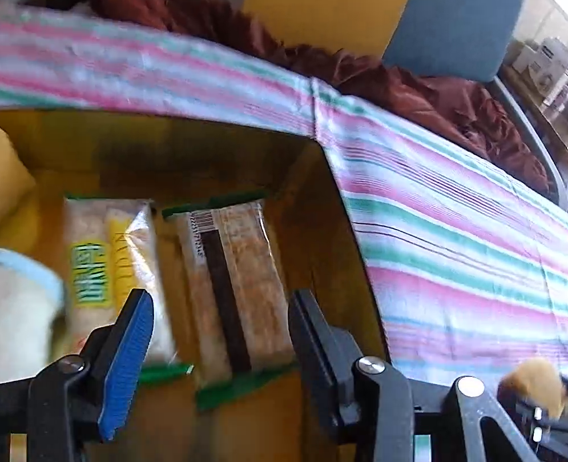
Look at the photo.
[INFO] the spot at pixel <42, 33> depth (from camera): 264 millimeters.
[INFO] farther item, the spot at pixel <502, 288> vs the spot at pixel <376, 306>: The spot at pixel <502, 288>.
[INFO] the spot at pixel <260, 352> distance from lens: 163 millimeters.
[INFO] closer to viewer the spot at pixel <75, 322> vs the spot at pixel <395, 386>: The spot at pixel <395, 386>.
